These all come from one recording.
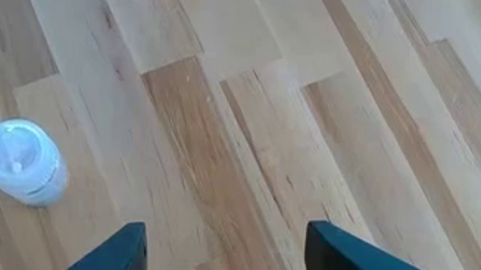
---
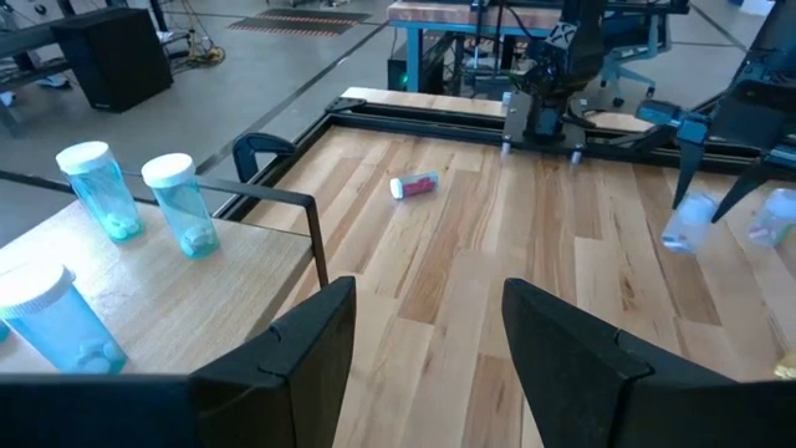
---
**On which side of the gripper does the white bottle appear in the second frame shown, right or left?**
right

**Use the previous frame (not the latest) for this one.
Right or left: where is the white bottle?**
left

